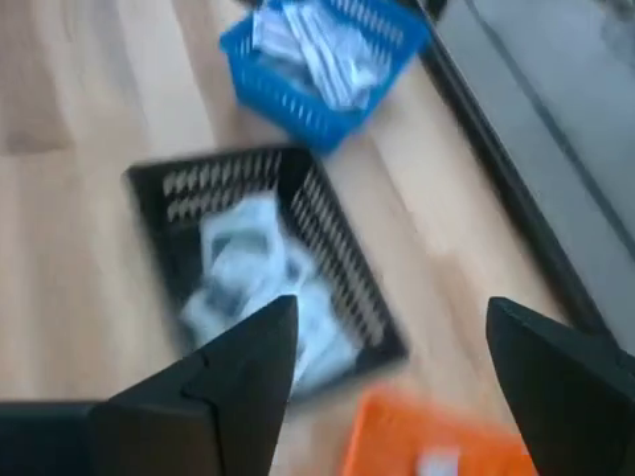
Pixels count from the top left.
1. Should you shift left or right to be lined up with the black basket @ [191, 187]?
left
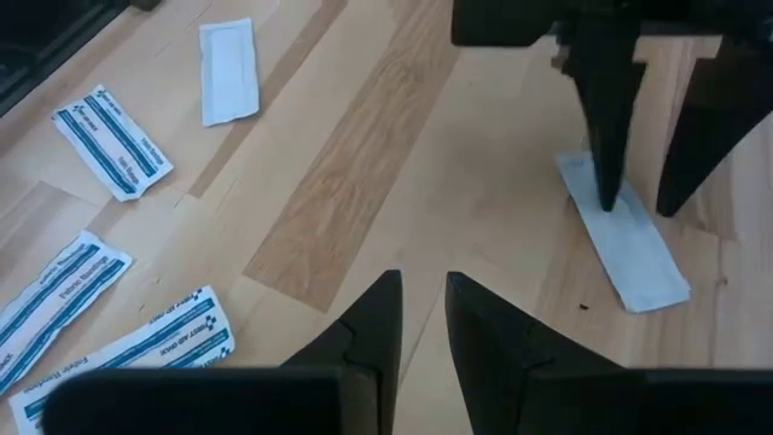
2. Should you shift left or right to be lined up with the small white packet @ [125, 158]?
left
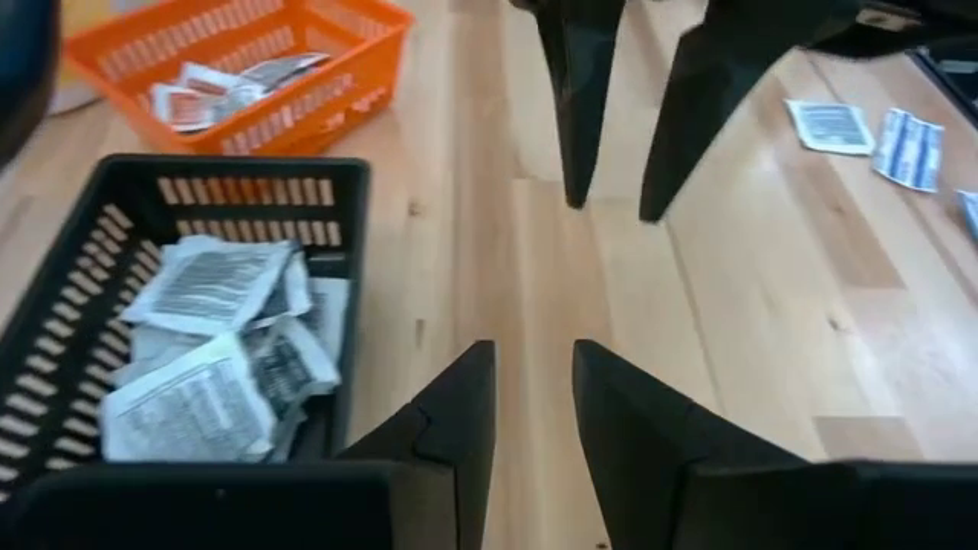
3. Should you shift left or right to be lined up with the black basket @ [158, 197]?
left
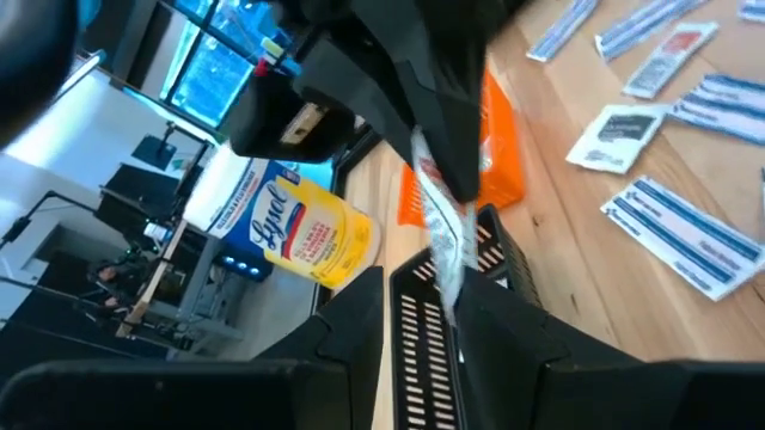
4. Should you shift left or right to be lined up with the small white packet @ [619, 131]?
right
